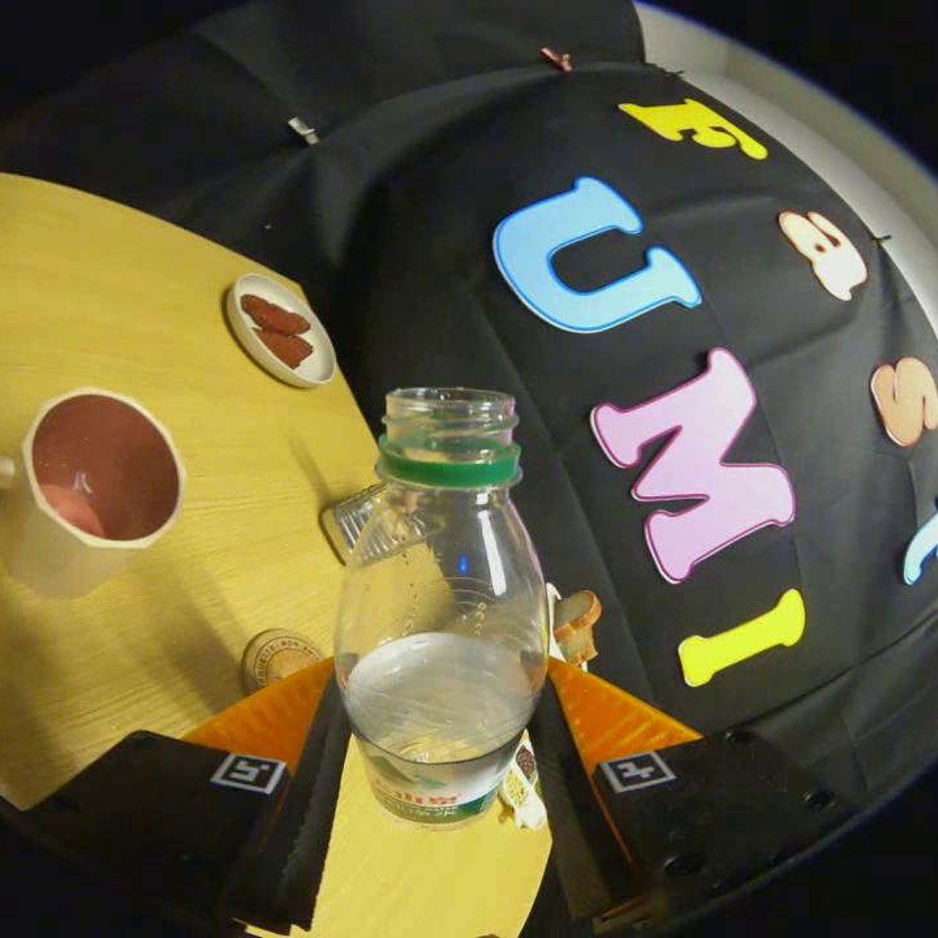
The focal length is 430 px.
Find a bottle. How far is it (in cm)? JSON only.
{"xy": [442, 623], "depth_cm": 9.0}
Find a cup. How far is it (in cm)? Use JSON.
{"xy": [95, 473], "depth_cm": 17.6}
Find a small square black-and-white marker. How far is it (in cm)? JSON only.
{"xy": [252, 773], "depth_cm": 6.0}
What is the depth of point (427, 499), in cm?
8.9
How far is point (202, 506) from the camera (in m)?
0.322
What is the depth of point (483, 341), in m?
0.664
